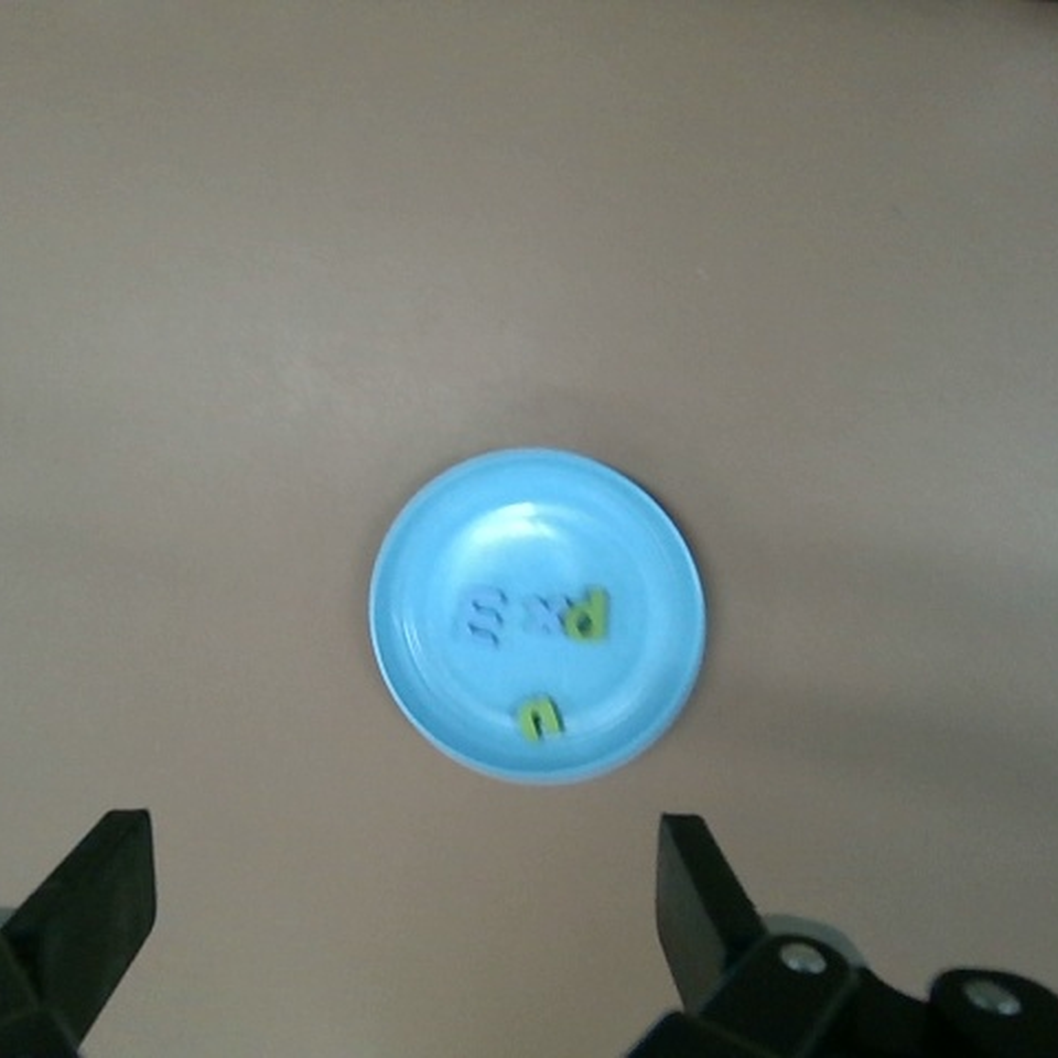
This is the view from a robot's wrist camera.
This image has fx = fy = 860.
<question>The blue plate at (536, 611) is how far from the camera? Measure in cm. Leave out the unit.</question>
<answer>52.5</answer>
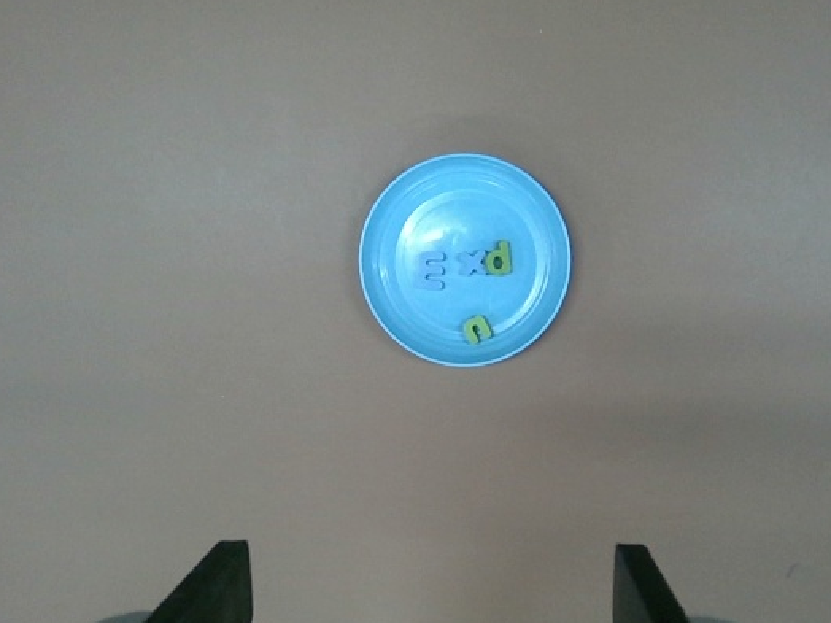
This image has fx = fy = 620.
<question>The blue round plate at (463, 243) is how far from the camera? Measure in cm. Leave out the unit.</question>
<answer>59.3</answer>
